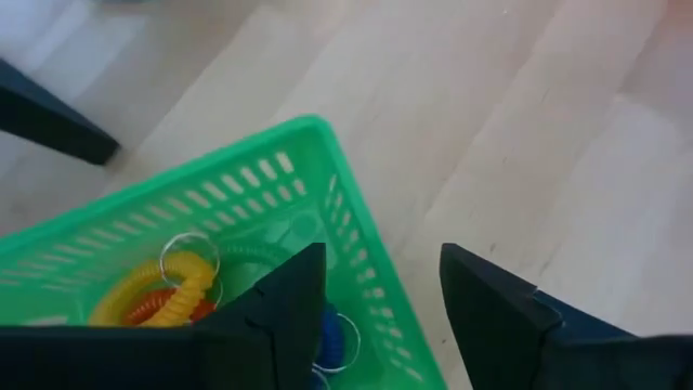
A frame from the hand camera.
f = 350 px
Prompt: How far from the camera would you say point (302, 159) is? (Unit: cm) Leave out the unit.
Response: 13.9

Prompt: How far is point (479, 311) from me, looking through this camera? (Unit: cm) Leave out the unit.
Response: 8.0

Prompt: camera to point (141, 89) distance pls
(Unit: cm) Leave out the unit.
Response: 19.0

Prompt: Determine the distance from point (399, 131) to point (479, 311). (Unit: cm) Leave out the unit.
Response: 11.5

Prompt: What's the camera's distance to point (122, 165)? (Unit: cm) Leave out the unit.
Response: 18.0

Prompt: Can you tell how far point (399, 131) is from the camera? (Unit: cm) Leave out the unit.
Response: 17.8

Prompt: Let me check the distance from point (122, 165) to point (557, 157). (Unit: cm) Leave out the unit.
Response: 22.0

